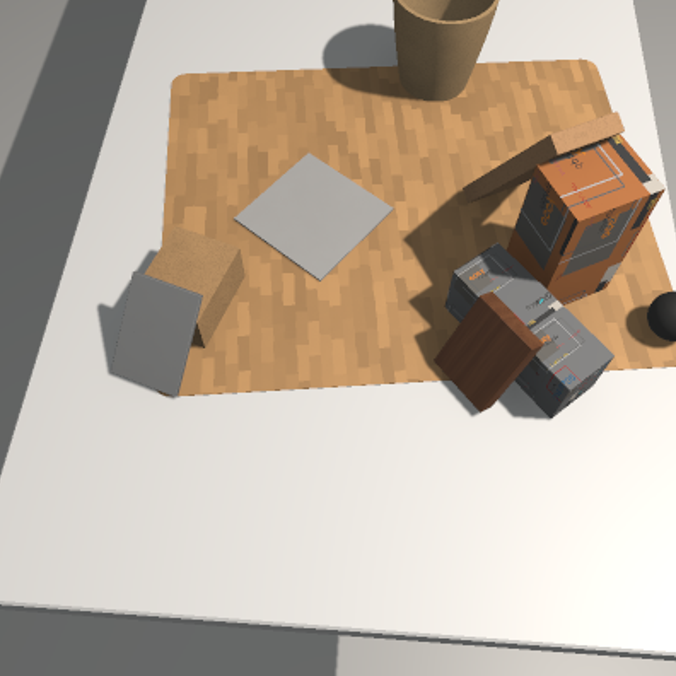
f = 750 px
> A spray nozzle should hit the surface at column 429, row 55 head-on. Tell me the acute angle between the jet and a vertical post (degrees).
82
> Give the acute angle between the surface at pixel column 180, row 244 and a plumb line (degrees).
90
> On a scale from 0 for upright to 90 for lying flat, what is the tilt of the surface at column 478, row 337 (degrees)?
28
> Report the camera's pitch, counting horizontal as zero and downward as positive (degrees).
62
